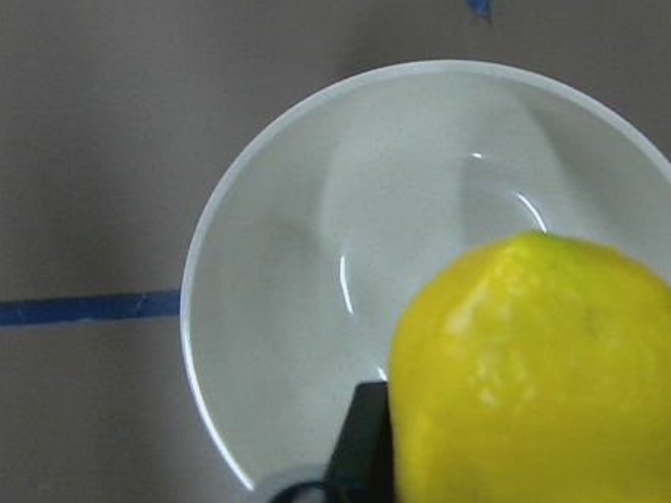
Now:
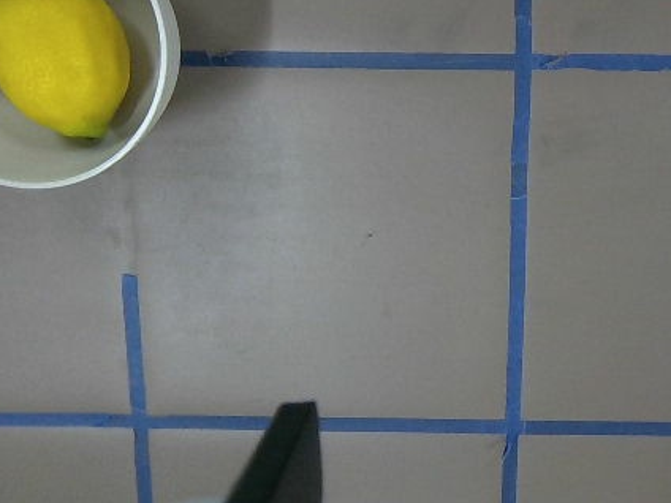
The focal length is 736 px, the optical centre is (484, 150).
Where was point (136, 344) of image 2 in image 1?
out of view
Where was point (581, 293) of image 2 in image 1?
out of view
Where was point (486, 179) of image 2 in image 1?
out of view
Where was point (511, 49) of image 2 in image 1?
out of view
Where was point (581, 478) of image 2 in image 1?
out of view
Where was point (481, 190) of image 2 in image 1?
out of view
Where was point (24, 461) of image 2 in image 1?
out of view
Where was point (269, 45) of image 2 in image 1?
out of view
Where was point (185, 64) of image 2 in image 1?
hidden
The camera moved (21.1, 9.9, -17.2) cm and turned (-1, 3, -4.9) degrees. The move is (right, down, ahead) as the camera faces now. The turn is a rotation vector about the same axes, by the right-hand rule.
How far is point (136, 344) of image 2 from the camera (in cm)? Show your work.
Same point in image 1: out of view, so can't triangulate
Estimated depth ≈ 47.8 cm
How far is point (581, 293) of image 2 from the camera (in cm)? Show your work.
Same point in image 1: out of view, so can't triangulate
Estimated depth ≈ 47.0 cm
